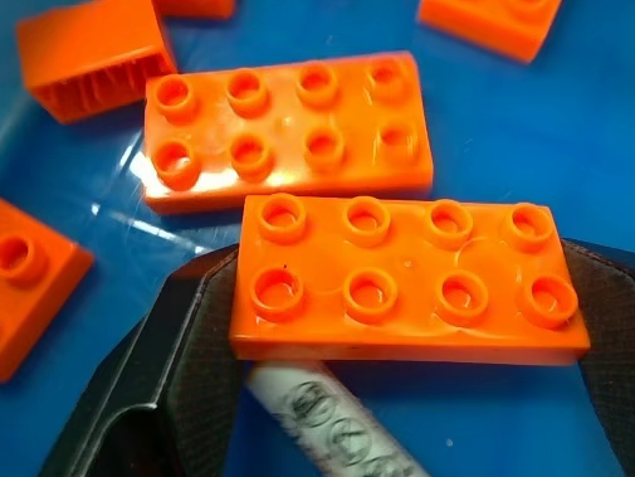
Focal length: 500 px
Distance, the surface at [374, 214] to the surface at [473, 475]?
approx. 5.3 centimetres

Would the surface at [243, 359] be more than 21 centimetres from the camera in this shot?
no

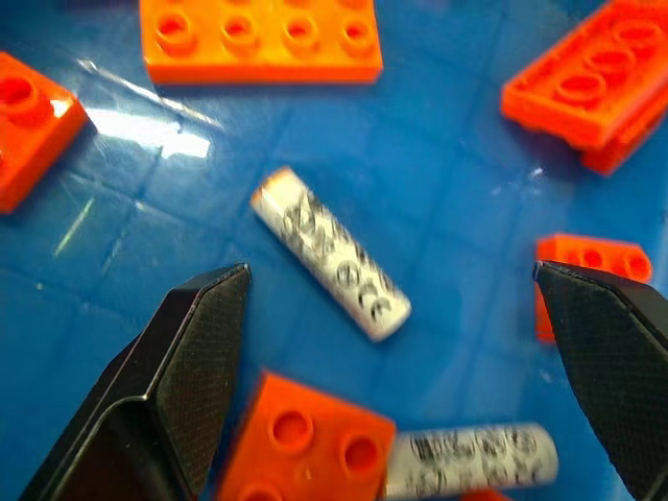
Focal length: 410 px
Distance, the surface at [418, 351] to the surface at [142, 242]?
approx. 7.6 centimetres

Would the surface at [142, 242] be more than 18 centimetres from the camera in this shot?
no

